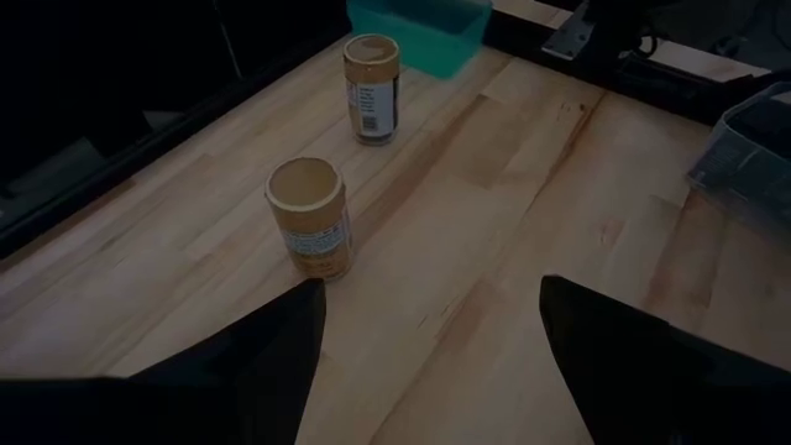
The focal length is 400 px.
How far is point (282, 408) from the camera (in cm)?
7.7
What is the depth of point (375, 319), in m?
0.356
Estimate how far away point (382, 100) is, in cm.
43.5
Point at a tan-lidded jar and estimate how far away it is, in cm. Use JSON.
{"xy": [305, 187], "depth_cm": 30.2}
